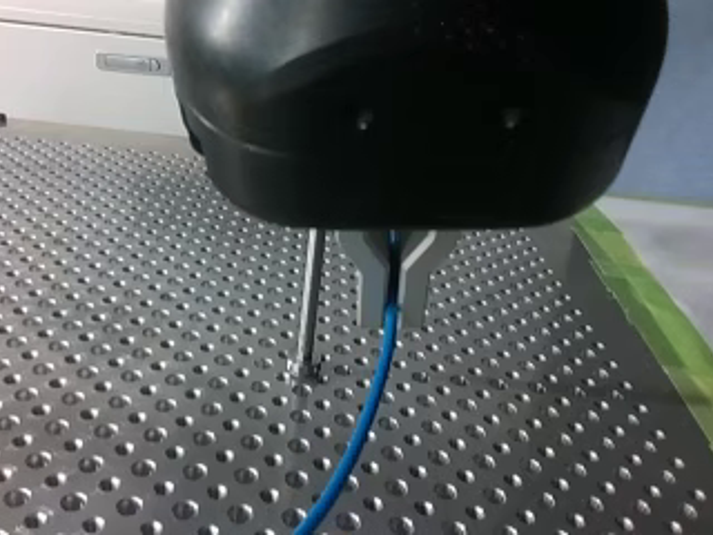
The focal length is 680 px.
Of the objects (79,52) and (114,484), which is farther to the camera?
(79,52)

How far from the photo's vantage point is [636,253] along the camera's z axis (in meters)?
0.55

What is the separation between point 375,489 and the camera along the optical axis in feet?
0.87

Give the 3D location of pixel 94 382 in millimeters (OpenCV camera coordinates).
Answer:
(-120, 53, 306)

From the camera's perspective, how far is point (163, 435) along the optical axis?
0.928 ft

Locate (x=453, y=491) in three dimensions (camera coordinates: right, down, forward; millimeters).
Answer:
(39, 91, 274)

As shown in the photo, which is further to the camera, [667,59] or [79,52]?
[79,52]

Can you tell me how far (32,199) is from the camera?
0.49 m

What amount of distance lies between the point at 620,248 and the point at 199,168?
362 millimetres

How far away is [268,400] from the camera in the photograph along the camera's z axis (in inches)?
12.20

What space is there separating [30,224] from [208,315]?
167 millimetres

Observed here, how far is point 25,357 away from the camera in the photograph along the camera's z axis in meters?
0.32

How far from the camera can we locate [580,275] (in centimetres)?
48.9

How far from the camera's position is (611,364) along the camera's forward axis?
0.38m

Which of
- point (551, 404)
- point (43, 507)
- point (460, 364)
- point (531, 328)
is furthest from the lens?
point (531, 328)

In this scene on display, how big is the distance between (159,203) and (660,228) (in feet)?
1.42

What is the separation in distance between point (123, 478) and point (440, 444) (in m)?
0.13

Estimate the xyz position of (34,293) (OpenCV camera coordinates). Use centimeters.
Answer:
(-17.9, 1.4, 37.4)

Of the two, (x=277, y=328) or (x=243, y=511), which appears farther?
(x=277, y=328)

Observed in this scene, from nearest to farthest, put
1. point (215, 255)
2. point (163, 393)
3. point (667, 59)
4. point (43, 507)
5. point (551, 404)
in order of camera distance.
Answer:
point (43, 507) → point (163, 393) → point (551, 404) → point (215, 255) → point (667, 59)

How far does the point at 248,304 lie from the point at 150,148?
30.9 centimetres

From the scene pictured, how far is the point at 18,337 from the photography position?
0.33 metres

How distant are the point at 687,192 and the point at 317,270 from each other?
676 mm
